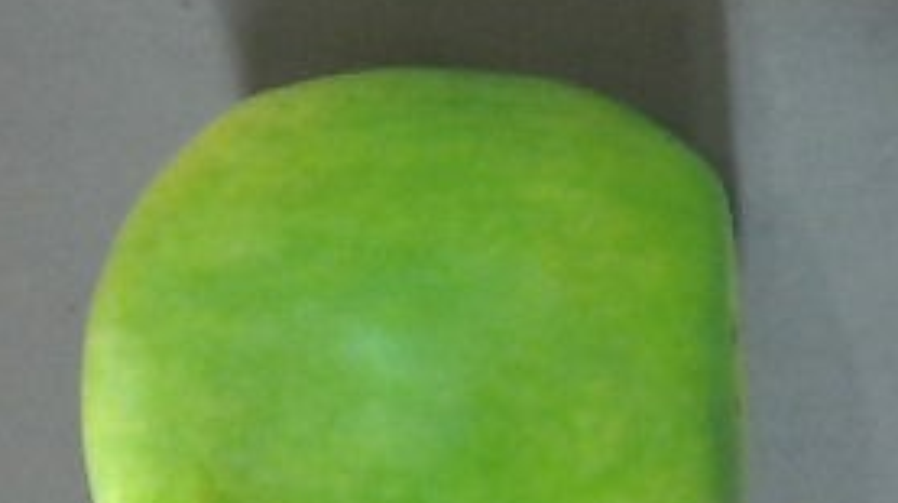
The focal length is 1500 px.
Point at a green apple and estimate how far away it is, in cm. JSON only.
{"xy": [410, 368], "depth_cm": 16.0}
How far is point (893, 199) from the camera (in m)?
0.207
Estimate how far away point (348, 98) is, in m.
0.181
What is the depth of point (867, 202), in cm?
20.7
